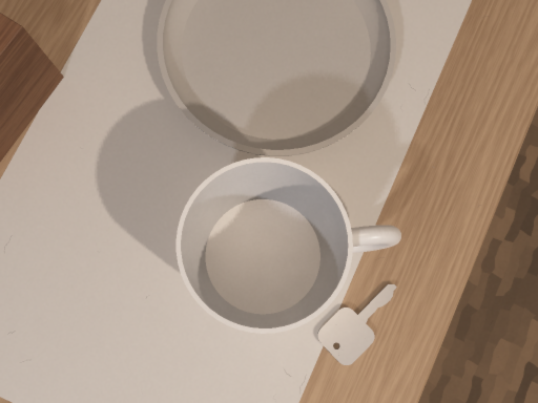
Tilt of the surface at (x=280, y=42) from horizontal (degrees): 0
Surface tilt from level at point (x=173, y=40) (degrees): 37
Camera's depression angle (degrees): 79
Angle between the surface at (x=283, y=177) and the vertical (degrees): 4
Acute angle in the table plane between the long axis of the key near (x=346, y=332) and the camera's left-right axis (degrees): 44
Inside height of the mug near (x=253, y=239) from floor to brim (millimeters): 66
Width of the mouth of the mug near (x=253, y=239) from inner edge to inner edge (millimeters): 81
